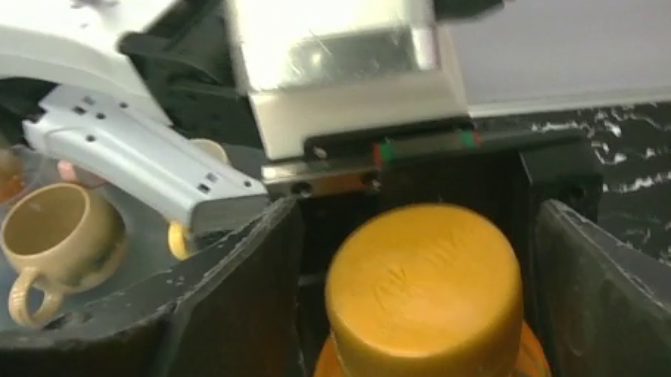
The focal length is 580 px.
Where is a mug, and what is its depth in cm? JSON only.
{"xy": [62, 237], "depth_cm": 58.1}
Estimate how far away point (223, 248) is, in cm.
10.8
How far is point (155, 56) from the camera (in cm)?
26.0
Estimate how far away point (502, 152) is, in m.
0.156
